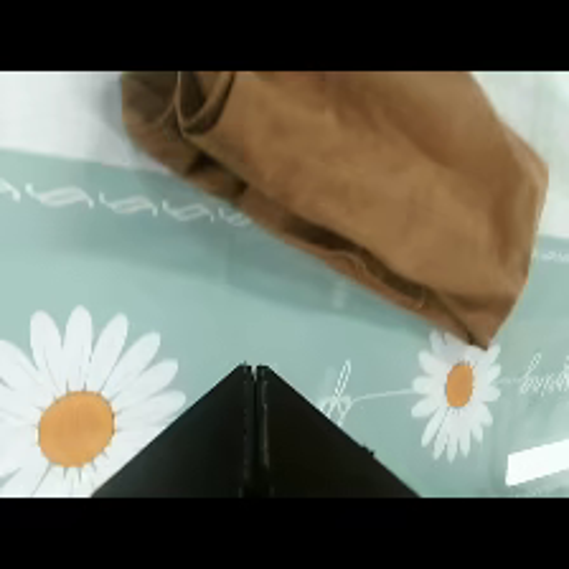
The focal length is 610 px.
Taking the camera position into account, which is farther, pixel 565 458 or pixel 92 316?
pixel 565 458

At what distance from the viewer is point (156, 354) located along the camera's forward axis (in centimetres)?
32.0

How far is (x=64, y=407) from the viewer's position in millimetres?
291

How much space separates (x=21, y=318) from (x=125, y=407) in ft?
0.230

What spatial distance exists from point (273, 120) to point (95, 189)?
4.24 inches

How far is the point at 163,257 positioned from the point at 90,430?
3.72 inches

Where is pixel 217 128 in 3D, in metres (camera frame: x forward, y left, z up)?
(0.324, 0.025, 0.088)

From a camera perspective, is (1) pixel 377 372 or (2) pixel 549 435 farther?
(2) pixel 549 435

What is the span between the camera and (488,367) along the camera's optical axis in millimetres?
515

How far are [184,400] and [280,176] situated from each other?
13.7 cm

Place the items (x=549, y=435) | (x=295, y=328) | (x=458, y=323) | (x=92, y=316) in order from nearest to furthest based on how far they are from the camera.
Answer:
1. (x=92, y=316)
2. (x=295, y=328)
3. (x=458, y=323)
4. (x=549, y=435)

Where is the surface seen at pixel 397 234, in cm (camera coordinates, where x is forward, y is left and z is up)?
(39.9, -8.7, 3.9)

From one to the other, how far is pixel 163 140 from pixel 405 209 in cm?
16.7

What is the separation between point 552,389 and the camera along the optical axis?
587mm

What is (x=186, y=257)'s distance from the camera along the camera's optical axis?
32.9 centimetres

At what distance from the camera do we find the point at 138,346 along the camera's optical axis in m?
0.313

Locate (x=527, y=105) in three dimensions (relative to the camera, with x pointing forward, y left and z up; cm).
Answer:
(52.6, -22.6, 16.3)

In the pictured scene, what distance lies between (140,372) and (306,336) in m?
0.115

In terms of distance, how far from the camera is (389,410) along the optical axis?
440 mm

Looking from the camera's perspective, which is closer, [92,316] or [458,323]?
[92,316]

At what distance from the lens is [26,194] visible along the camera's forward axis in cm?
27.6

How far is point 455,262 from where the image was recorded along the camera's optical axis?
43.1 centimetres

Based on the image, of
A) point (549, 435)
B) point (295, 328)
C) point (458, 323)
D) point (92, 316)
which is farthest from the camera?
point (549, 435)
